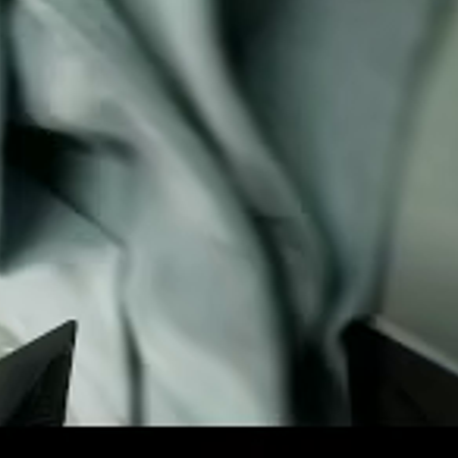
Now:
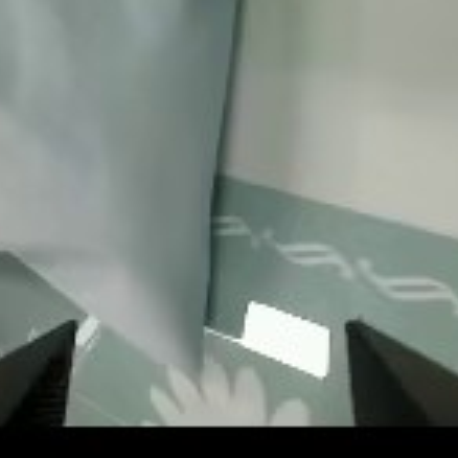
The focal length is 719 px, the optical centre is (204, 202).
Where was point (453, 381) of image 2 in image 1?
on the gripper
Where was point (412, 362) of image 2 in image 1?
on the gripper
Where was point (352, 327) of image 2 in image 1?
on the gripper
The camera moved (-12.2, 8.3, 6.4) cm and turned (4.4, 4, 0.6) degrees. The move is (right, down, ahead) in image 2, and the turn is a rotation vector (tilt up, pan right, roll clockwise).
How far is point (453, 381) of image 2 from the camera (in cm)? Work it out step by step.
In image 1: it moves with the camera, so can't triangulate
Depth by eye ~ 15.2 cm
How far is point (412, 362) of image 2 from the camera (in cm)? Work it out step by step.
In image 1: it moves with the camera, so can't triangulate
Depth by eye ~ 16.4 cm
